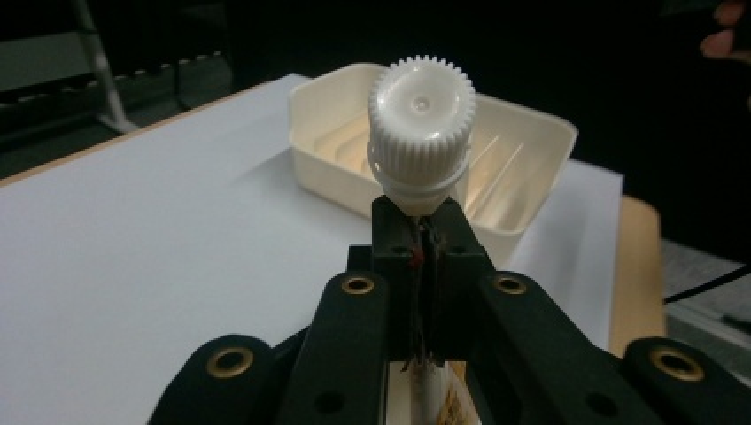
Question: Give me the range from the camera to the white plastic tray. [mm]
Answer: 363

